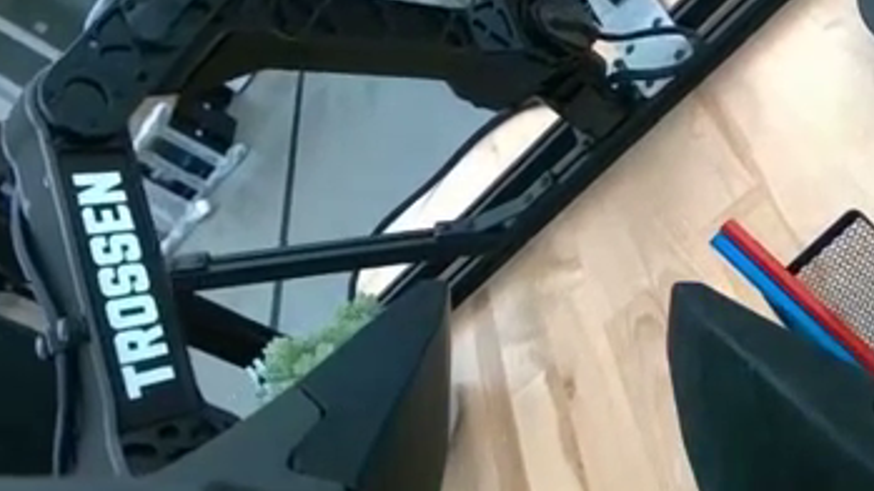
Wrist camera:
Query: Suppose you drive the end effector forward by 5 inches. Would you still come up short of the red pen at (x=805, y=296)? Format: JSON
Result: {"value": true}
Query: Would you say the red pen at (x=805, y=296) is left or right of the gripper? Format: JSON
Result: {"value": "right"}
